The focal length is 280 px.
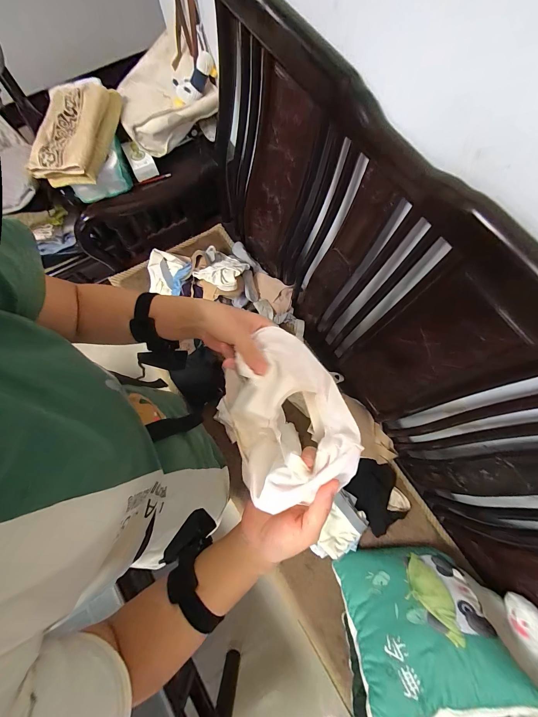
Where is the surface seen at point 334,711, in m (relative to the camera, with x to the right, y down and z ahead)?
(0.237, 1.281, 1.025)

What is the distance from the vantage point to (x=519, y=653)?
0.64 metres

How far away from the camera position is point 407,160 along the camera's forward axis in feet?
1.49

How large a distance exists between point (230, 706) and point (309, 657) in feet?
1.21

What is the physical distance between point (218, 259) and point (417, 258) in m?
0.70

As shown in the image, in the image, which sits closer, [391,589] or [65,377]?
[65,377]

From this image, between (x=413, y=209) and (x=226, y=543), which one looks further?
(x=413, y=209)

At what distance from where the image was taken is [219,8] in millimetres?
679

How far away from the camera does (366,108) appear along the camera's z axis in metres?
0.48

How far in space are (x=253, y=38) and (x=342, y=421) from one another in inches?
32.96

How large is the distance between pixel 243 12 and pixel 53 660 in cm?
102.5

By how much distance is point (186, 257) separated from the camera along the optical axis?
1.13m

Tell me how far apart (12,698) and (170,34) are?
1549mm

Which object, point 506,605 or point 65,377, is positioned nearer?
point 65,377

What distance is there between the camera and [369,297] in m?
0.70

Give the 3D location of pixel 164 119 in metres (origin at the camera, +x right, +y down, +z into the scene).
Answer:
(-0.341, -0.777, 0.917)

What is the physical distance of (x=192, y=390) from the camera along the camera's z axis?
93.7 centimetres

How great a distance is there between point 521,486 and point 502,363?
0.29 metres

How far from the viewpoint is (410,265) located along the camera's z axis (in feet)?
1.86

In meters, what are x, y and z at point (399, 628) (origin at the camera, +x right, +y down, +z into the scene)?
(0.300, 0.623, 0.651)

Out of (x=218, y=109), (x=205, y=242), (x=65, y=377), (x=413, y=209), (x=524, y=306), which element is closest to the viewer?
(x=65, y=377)

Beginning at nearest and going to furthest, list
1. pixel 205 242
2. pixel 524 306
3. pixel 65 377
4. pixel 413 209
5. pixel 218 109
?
pixel 65 377
pixel 524 306
pixel 413 209
pixel 218 109
pixel 205 242

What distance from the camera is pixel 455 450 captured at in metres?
0.69
